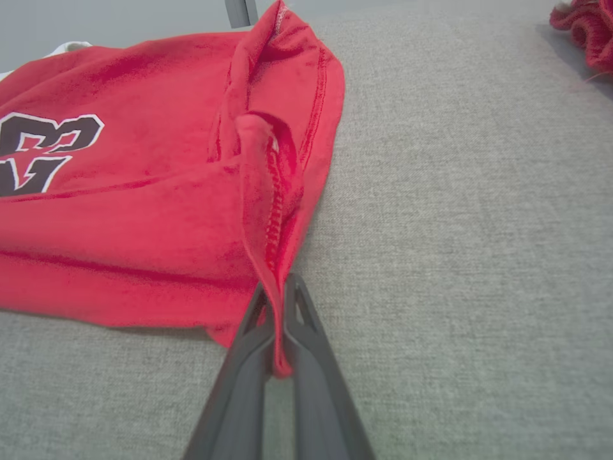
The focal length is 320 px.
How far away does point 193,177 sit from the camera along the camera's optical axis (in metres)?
0.127

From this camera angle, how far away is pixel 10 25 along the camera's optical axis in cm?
63.5

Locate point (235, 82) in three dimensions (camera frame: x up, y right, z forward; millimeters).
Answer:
(87, -43, 189)

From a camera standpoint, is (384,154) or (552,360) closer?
(552,360)

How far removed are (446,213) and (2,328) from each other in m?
0.197

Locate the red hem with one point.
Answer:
[264,211]

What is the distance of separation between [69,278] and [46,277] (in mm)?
12

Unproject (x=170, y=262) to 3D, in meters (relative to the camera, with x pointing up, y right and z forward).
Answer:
(-0.012, -0.052, 0.114)

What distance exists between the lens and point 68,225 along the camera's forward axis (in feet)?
0.414

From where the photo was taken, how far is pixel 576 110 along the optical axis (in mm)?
171

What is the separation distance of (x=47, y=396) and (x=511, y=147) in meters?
0.222

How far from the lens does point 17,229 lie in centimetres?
12.6

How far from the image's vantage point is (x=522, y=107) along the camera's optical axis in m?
0.176

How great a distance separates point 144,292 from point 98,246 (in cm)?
2.6

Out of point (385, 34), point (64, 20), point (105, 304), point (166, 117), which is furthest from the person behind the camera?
point (64, 20)

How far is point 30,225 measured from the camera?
127 mm

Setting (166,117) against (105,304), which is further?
(166,117)

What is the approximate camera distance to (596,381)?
94 millimetres
